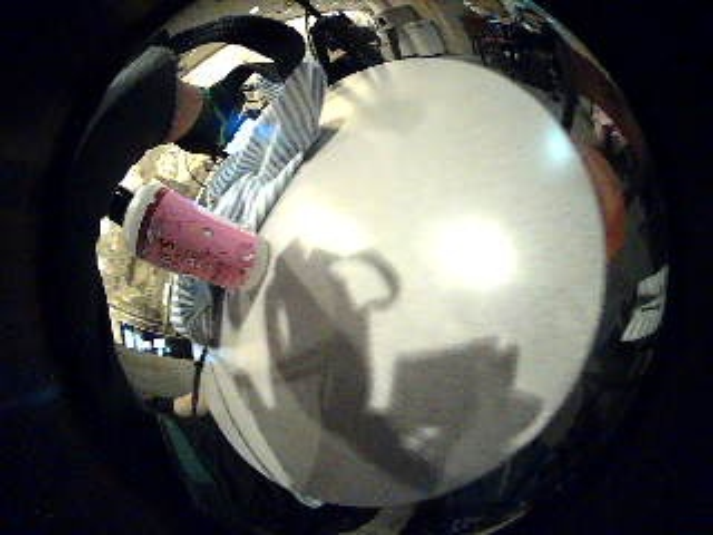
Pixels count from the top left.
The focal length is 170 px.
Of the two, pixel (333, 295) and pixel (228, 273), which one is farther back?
pixel (228, 273)
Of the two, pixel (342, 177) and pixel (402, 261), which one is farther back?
pixel (342, 177)
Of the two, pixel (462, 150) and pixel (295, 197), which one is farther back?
pixel (295, 197)
